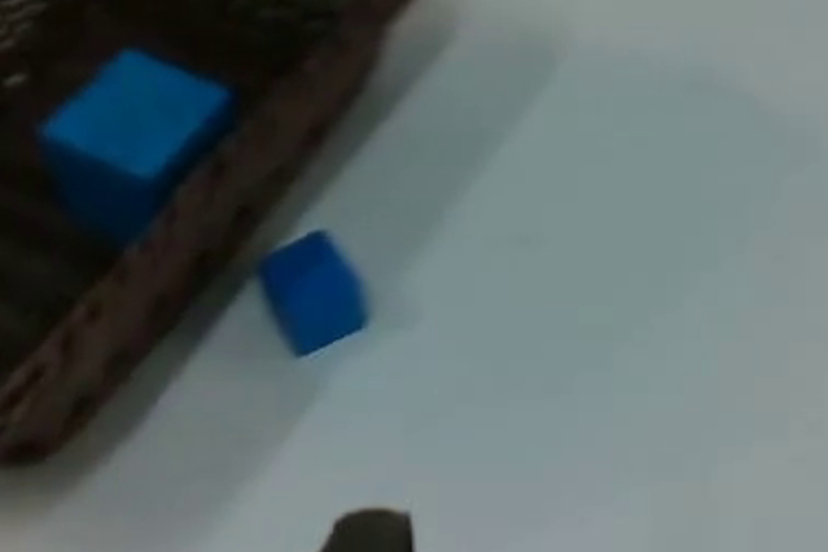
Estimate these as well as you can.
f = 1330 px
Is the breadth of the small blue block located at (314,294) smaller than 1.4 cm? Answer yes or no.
no
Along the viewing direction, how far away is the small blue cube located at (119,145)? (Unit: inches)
18.8 in
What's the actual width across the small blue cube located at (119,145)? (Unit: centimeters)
6.8 cm
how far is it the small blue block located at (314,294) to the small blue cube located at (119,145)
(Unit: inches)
3.5 in
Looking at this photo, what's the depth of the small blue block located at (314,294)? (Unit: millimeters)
476 mm
